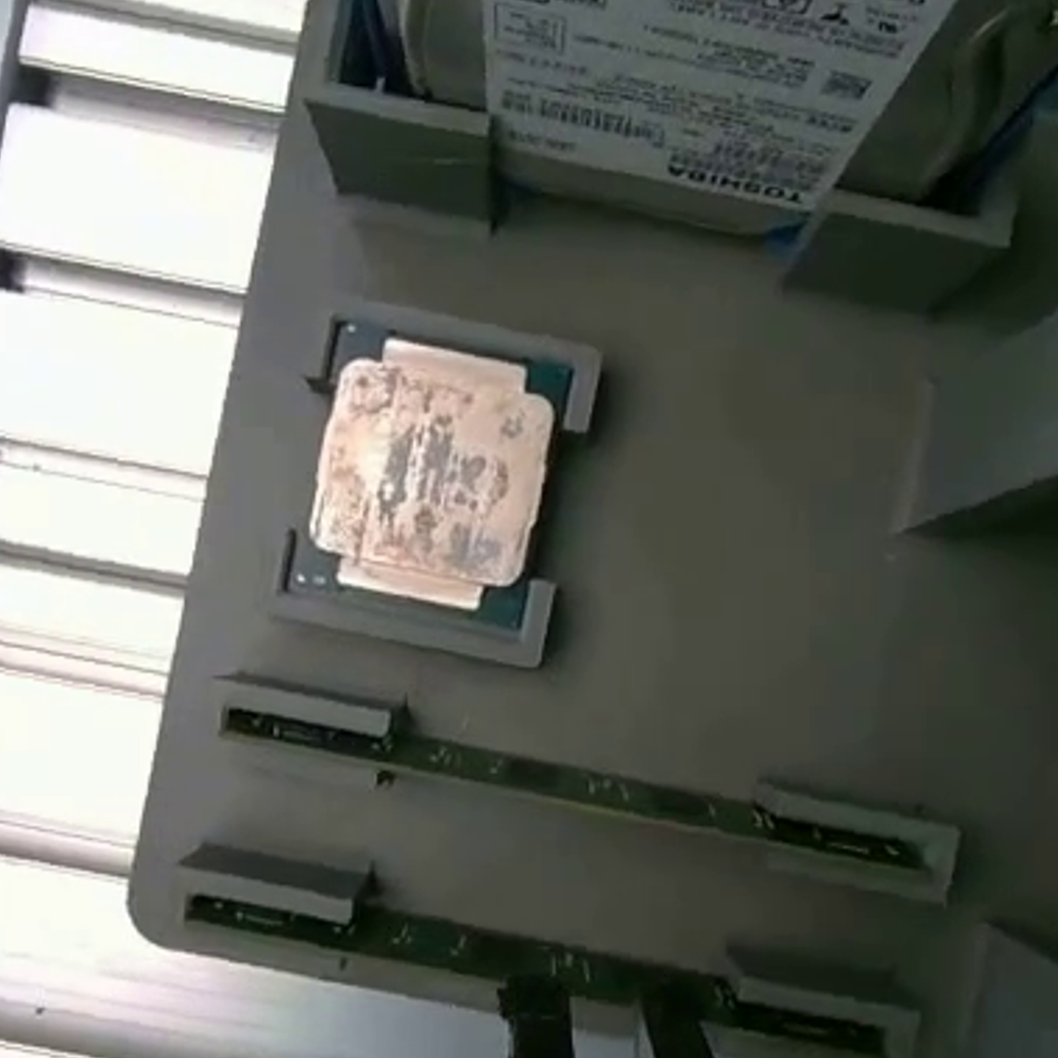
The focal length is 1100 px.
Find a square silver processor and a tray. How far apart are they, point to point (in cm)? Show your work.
Square silver processor: pixel (434, 481), depth ≈ 21.3 cm
Tray: pixel (766, 551), depth ≈ 22.7 cm
Gap across the image ≈ 6.8 cm
Depth gap = 22.7 - 21.3 = 1.4 cm
Total distance = sqrt(gap across the image^2 + depth gap^2) = sqrt(6.8^2 + 1.4^2) = 6.9 cm
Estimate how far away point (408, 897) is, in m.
0.23
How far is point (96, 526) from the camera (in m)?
0.23
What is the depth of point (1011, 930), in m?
0.23
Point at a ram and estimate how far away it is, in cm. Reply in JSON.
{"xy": [445, 944], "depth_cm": 21.8}
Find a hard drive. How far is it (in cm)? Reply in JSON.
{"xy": [724, 76], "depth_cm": 16.5}
